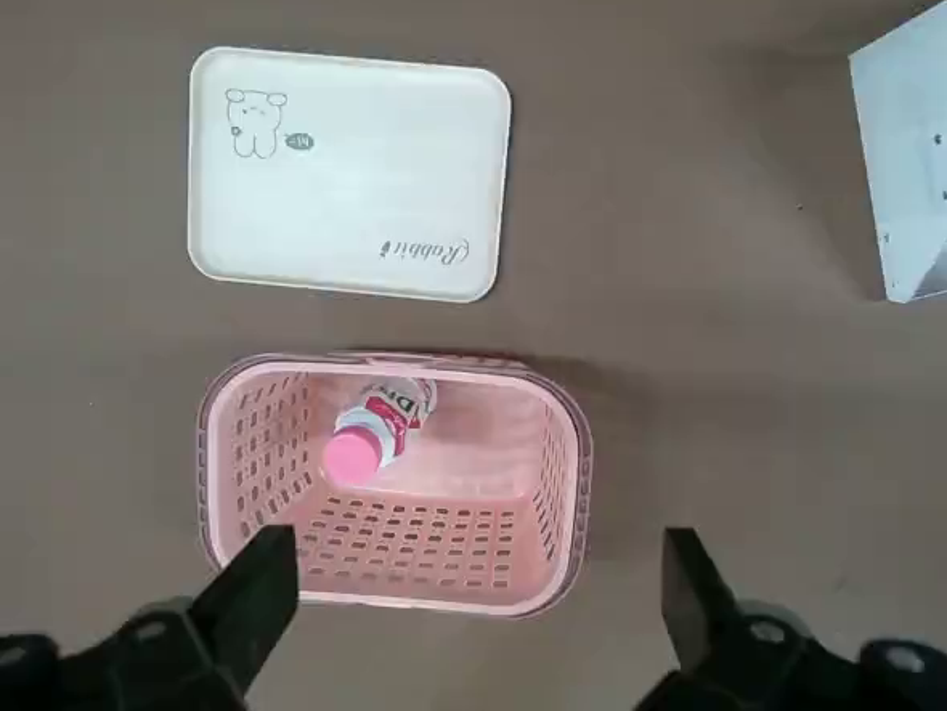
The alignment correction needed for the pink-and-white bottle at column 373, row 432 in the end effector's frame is 100 mm left and 58 mm down.
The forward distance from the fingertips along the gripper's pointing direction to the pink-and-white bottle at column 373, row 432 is 289 mm.
